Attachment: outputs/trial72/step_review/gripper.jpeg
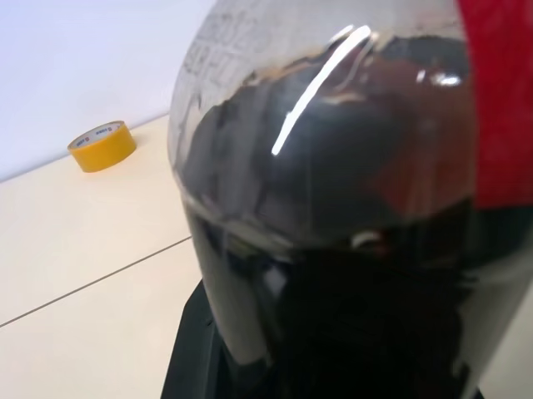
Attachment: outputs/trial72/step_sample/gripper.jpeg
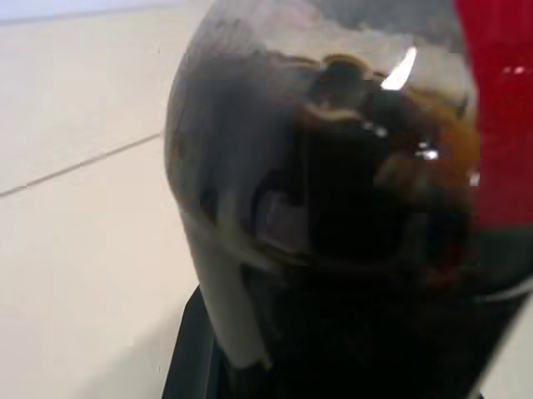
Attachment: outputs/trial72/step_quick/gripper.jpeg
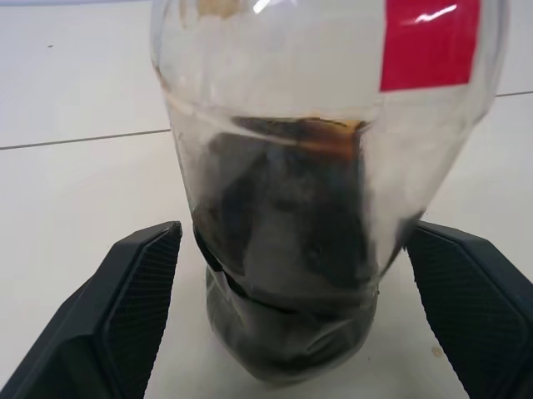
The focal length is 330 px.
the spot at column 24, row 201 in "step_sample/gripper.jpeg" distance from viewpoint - 228 mm
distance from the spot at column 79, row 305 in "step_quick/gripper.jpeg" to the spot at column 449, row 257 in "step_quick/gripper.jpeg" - 80 mm
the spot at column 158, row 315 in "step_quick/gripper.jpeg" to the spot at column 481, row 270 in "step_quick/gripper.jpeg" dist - 73 mm
